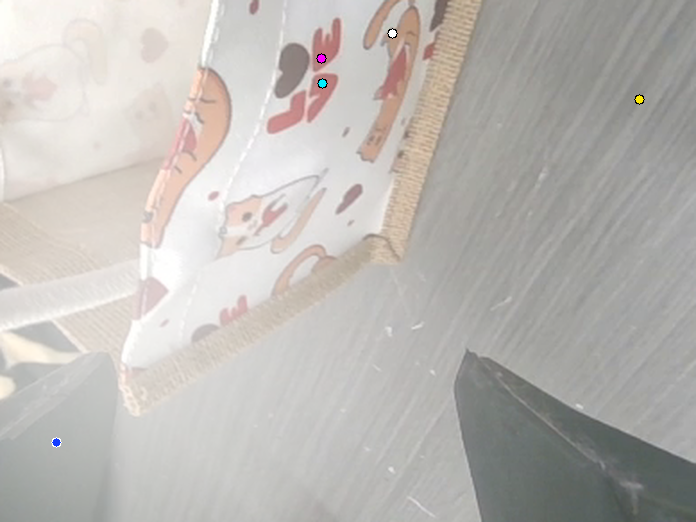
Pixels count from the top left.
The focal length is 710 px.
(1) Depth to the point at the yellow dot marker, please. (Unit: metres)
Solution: 0.246 m
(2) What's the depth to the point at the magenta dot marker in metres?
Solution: 0.198 m
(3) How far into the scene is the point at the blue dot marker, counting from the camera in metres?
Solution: 0.109 m
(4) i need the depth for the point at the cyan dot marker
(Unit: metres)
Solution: 0.206 m
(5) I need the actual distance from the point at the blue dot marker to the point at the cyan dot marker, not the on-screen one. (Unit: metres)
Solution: 0.132 m
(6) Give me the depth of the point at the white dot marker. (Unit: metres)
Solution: 0.232 m
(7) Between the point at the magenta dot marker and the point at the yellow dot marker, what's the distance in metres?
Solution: 0.116 m
